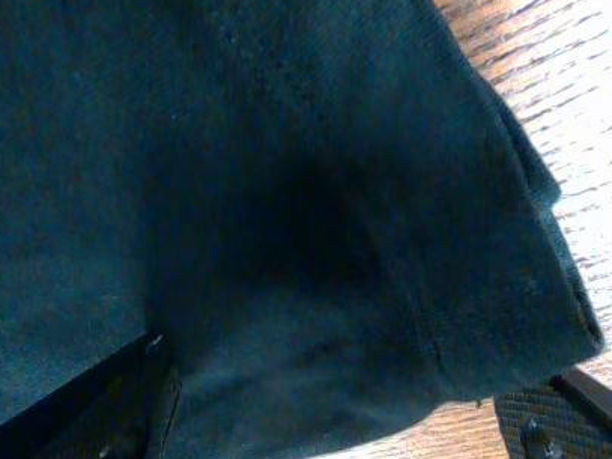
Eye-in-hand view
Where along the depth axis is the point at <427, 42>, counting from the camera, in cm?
It's 6.2cm away.
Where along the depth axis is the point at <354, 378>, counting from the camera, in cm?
It's 9.4cm away.
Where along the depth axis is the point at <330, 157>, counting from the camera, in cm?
It's 7.2cm away.
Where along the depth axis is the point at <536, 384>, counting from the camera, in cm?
It's 7.7cm away.
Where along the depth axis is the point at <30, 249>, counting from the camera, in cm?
It's 8.9cm away.
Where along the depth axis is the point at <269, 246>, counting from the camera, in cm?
It's 8.2cm away.
